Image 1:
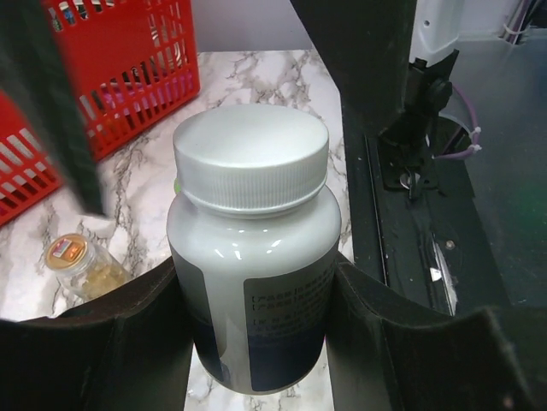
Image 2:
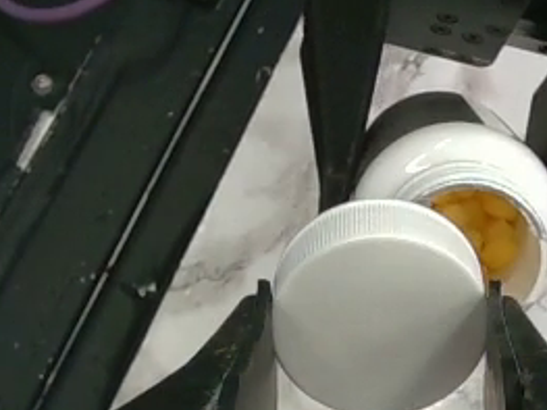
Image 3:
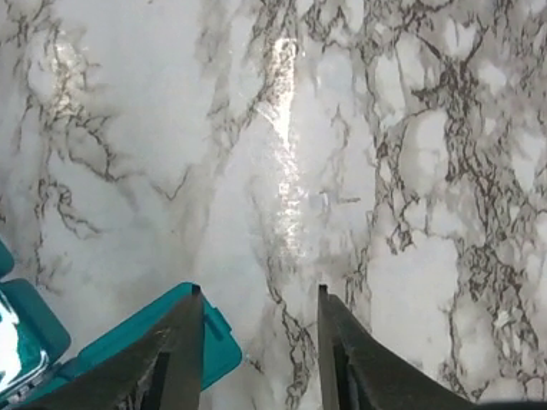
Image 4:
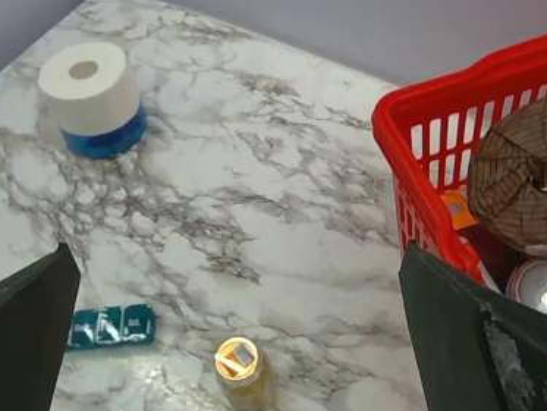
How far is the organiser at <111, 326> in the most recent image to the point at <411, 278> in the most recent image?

Approximately 19.9 inches.

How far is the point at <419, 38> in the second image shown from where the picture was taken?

About 9.7 inches.

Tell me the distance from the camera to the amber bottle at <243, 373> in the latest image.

18.9 inches.

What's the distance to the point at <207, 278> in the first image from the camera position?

Around 3.3 inches.

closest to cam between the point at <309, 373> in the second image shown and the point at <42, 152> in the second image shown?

The closer one is the point at <309, 373> in the second image shown.

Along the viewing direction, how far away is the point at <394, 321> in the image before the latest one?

About 9.8 inches from the camera.

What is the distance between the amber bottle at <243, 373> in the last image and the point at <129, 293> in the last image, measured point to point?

8.3 inches

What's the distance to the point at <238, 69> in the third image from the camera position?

10.3 inches.

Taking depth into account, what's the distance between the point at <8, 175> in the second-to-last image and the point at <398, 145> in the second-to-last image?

Roughly 6.9 inches.

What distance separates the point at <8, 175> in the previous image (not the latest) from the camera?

Its depth is about 10.0 inches.

